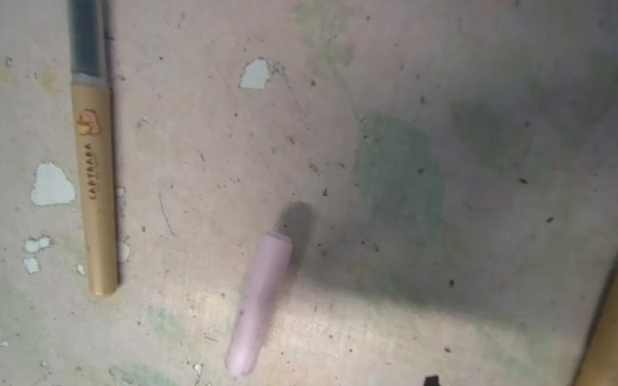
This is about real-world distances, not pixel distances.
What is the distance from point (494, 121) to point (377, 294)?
0.247ft

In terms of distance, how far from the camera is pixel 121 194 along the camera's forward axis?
0.134 m

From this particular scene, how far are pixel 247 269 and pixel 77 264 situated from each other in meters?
0.079

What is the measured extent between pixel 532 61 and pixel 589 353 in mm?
105

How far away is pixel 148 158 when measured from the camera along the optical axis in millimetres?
130

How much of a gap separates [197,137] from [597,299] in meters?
0.169

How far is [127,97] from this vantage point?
0.423ft

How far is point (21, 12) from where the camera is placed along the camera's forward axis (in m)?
0.131

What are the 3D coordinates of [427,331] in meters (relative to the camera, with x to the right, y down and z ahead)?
(0.050, 0.055, 0.122)

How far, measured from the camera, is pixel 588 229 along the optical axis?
111 mm

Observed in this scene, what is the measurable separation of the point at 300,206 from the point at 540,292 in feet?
0.330

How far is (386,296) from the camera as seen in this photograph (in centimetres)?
12.3

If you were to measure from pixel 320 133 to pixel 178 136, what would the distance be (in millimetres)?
57

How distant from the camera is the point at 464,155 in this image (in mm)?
114

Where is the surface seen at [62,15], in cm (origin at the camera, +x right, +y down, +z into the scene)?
(-9.4, -6.2, 12.9)

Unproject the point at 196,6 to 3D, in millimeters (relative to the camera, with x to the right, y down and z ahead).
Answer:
(-41, -63, 122)

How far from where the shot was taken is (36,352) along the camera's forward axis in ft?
0.485

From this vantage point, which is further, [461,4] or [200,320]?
[200,320]

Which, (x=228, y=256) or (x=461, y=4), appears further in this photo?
(x=228, y=256)

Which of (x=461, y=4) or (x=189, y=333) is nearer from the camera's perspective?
(x=461, y=4)

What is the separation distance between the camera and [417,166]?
4.60 inches
